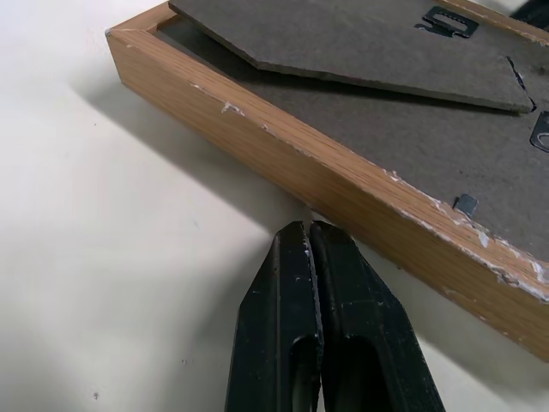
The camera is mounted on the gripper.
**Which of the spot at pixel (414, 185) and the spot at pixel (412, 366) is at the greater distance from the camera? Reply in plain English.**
Out of the spot at pixel (414, 185) and the spot at pixel (412, 366), the one further from the camera is the spot at pixel (414, 185).

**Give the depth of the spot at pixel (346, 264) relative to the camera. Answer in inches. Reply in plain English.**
The distance between the camera and the spot at pixel (346, 264) comes out to 3.0 inches.

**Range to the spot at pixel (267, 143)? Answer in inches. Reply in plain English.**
The camera sees the spot at pixel (267, 143) at a depth of 3.6 inches.

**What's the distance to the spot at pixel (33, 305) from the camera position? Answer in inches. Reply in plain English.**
The spot at pixel (33, 305) sits 3.4 inches from the camera.

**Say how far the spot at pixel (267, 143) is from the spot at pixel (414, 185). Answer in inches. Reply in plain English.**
In the real scene, the spot at pixel (267, 143) and the spot at pixel (414, 185) are separated by 1.6 inches, point to point.

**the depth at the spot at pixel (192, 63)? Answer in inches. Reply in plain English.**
By my estimate, the spot at pixel (192, 63) is 3.9 inches from the camera.

